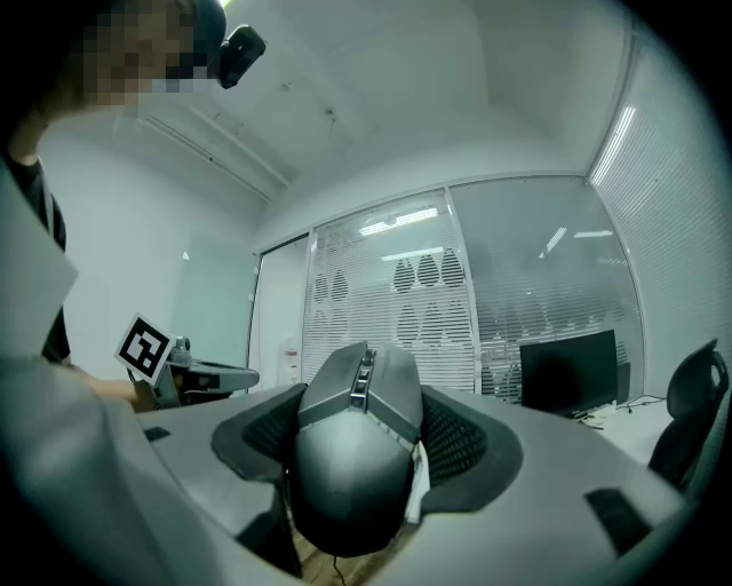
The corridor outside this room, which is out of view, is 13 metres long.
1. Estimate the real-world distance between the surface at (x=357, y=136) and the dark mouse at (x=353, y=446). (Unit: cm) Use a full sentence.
The actual distance between the surface at (x=357, y=136) and the dark mouse at (x=353, y=446) is close to 242.6cm.
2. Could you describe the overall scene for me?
A dark computer mouse is held between two black gripper fingers in the foreground, seen through a wide fisheye lens. Behind it is a bright white office with glass partitions and striped patterns, plus a monitor and a black chair on the right. A person with a blurred face stands on the left, near a square black-and-white marker.
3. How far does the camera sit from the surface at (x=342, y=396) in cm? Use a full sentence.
The camera sees the surface at (x=342, y=396) at a depth of 8.1cm.
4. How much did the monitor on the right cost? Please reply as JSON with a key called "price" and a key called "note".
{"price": null, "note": "The photo doesn't show what the monitor cost."}
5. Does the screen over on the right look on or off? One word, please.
Off
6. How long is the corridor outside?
13 metres
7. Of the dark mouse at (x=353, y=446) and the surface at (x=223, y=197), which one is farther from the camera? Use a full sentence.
Of the surface at (x=223, y=197) and the dark mouse at (x=353, y=446), the camera is farther from the surface at (x=223, y=197).
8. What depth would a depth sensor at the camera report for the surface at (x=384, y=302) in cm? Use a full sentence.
In this image, the depth of the surface at (x=384, y=302) is roughly 115.1cm.
